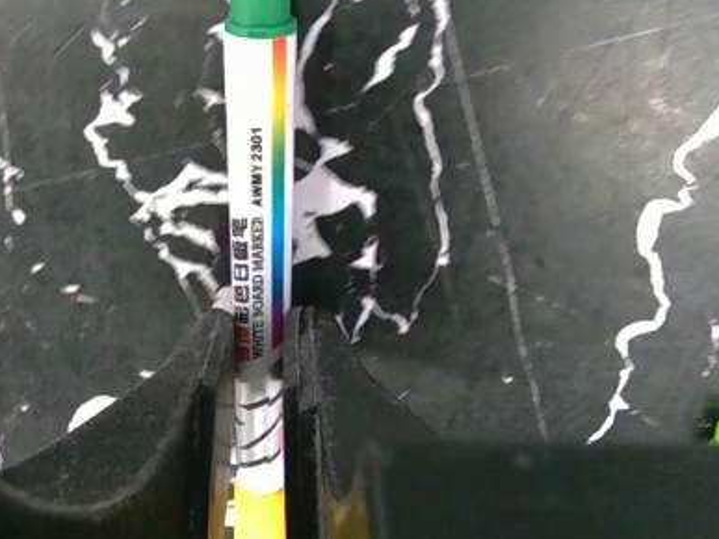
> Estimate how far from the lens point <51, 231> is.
approx. 151 mm
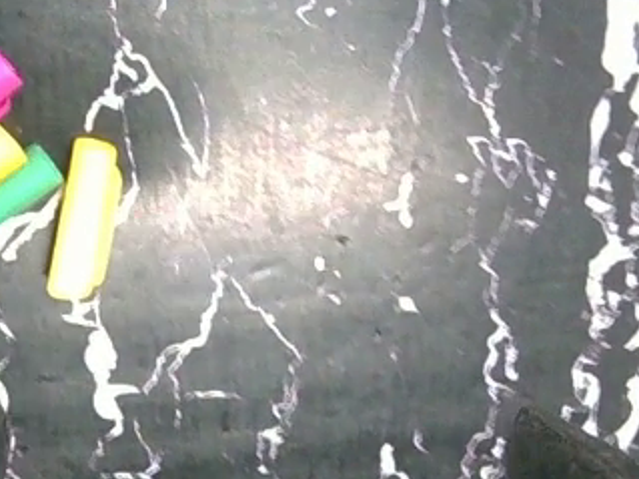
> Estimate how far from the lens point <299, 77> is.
approx. 243 mm
